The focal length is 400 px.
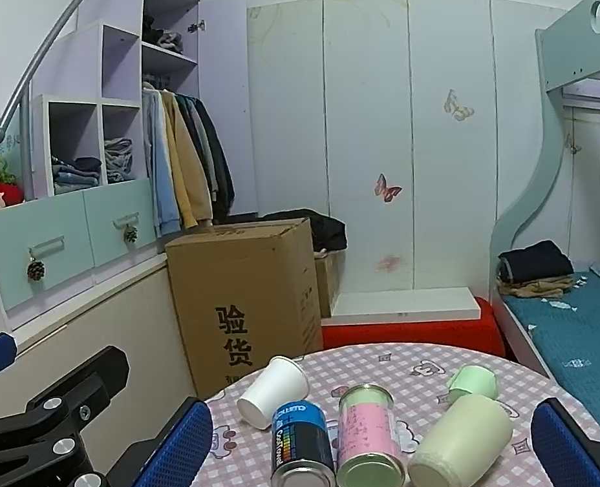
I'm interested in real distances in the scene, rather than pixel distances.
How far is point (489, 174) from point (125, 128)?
1579 millimetres

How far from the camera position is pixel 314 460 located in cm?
34.0

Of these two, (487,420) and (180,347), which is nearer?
(487,420)

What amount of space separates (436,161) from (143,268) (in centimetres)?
131.8

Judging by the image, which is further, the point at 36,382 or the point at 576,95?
the point at 576,95

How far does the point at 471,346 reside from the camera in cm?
146.3

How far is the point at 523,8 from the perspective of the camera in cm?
147.8

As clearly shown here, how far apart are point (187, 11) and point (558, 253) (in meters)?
2.122

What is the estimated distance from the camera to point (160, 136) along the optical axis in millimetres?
1407

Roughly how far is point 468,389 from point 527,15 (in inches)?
74.49

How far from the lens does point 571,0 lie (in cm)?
140.9

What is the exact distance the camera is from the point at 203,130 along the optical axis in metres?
1.674

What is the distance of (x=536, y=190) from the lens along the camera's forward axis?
162.6 centimetres

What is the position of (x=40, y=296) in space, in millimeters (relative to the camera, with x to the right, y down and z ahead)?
(-702, 115, 896)

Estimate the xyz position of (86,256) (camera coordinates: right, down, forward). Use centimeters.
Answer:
(-65.2, 2.0, 109.1)

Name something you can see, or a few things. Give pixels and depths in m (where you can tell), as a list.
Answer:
- blue-black can (302, 452): 0.350 m
- cardboard box (247, 303): 1.277 m
- pink-green can (370, 442): 0.346 m
- small green cup (473, 384)
- white paper cup (274, 392): 0.497 m

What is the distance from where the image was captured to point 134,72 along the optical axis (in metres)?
1.348

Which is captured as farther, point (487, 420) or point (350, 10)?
point (350, 10)
